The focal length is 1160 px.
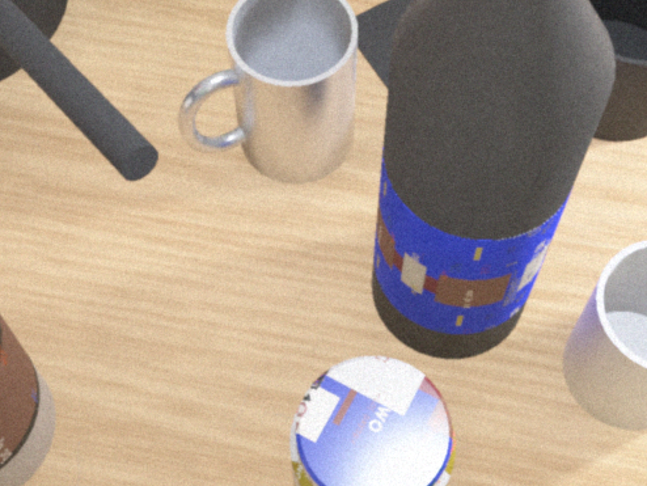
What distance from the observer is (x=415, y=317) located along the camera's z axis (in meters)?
0.611

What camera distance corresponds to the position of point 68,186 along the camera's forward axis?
2.289ft

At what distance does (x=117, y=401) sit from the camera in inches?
25.23

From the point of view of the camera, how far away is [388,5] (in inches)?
29.57

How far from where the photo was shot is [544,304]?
2.181ft

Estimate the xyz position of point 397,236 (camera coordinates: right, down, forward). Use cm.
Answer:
(3.5, -0.3, 55.0)

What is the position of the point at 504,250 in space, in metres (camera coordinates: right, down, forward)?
(0.081, 0.003, 0.523)

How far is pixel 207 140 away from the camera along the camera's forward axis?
0.667 meters

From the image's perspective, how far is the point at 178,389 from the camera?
0.644m

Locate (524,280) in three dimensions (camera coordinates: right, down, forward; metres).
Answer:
(0.099, 0.019, 0.575)

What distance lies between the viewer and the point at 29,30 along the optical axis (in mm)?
621

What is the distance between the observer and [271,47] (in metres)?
0.680
